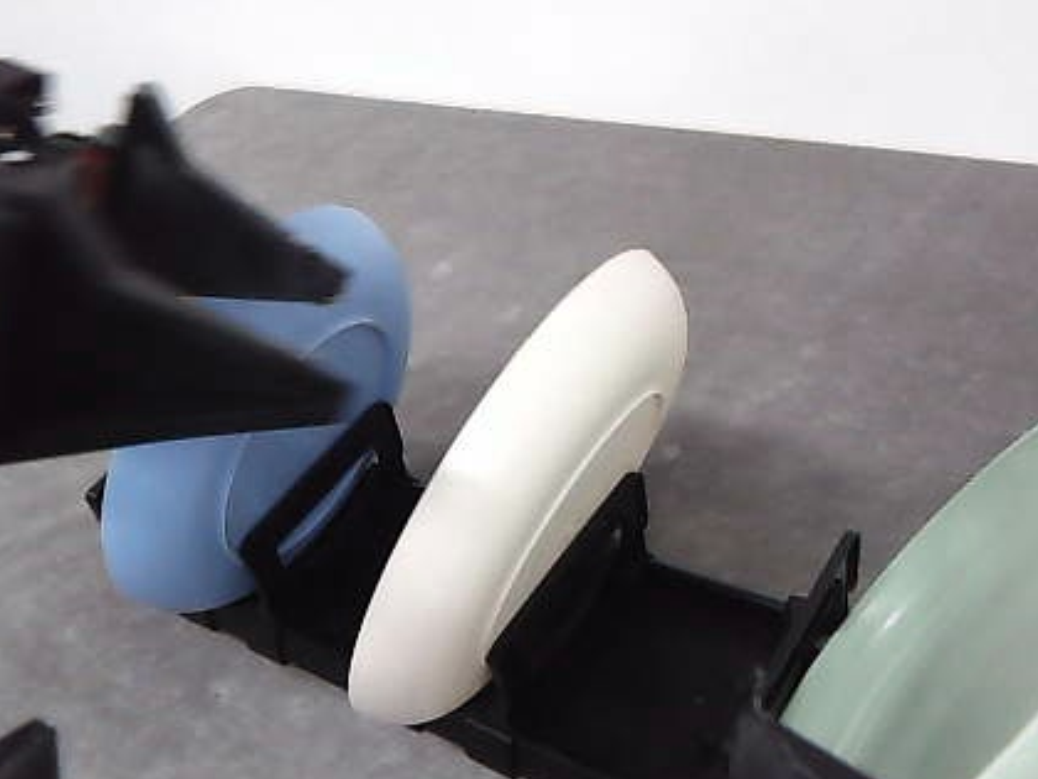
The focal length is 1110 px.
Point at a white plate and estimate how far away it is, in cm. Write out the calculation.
Pixel: (567, 416)
Edges: (363, 710), (671, 277)
Size in pixels = sqrt((671 - 363)**2 + (710 - 277)**2) = 531 px
Physical size ~ 17.8 cm
Depth = focal length * physical size / size in pixels = 1110 * 17.8 / 531 = 37.2 cm
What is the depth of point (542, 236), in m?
0.750
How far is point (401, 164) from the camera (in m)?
0.884
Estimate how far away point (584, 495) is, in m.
0.394
